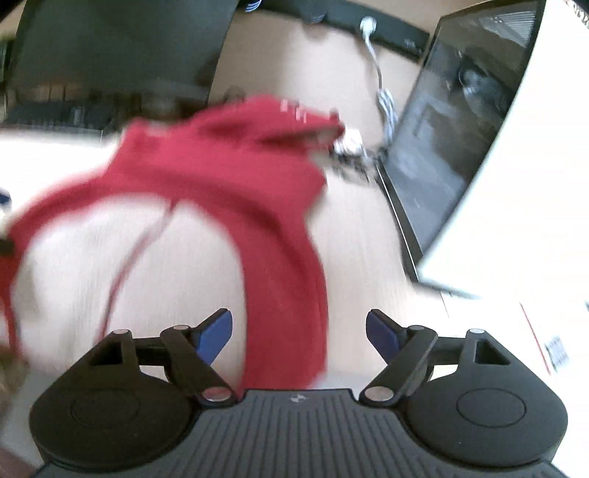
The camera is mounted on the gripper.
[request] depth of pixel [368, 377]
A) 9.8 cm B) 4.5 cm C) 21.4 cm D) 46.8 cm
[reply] C
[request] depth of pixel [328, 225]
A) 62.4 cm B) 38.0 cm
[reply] B
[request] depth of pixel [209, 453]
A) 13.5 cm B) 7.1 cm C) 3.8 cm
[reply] C
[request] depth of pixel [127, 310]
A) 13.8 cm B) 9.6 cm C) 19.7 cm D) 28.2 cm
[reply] C
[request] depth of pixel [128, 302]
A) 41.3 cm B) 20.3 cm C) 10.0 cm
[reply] B
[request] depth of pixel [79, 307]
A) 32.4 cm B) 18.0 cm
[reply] B
